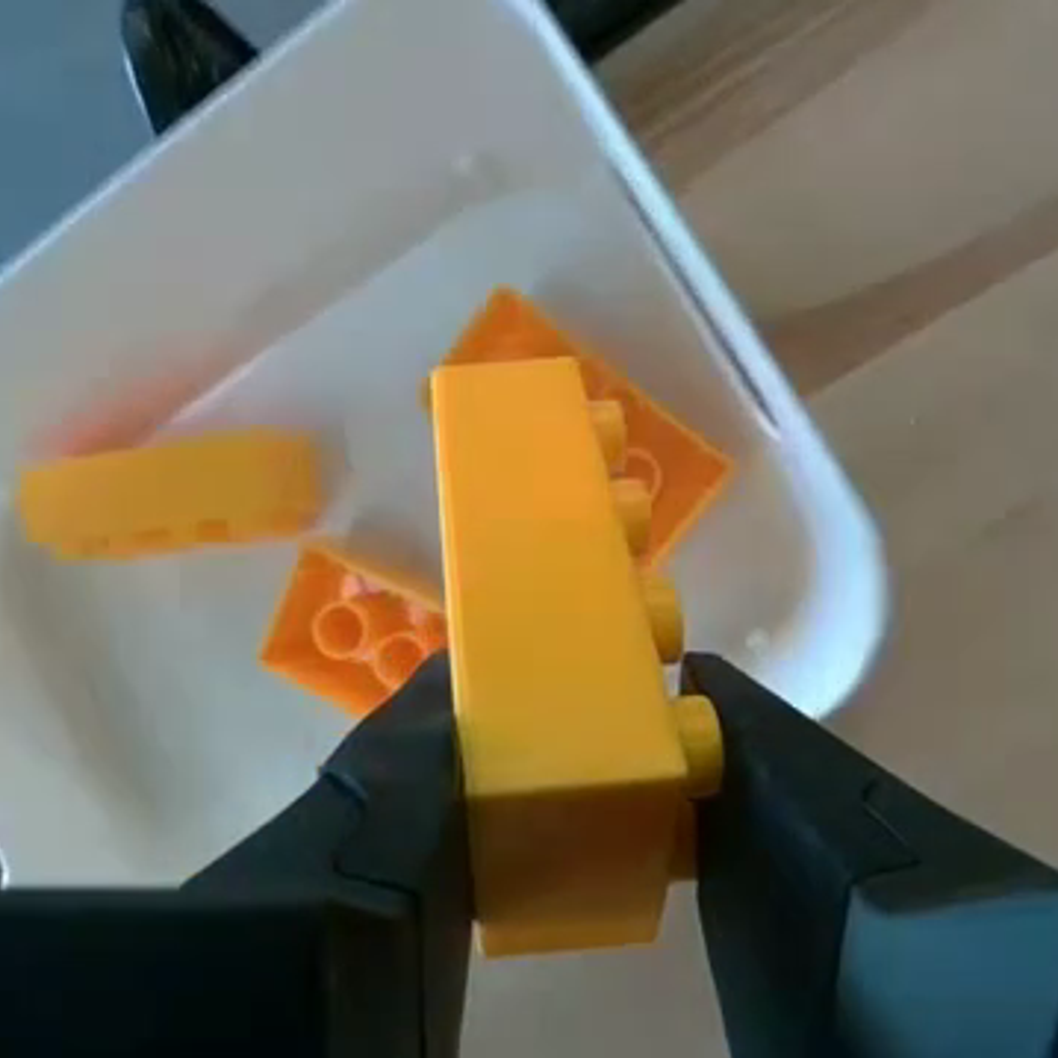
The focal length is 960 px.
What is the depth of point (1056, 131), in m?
0.201
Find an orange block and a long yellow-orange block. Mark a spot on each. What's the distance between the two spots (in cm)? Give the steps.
Orange block: at (358, 629), depth ≈ 22.2 cm
Long yellow-orange block: at (587, 752), depth ≈ 8.3 cm
Offset in the image plane ≈ 4.0 cm
Depth offset = 22.2 − 8.3 = 13.9 cm
Distance = √(offset in the image plane² + depth offset²) = √(4.0² + 13.9²) = 14.5 cm
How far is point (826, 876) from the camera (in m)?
0.066
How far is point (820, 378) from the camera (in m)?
0.214
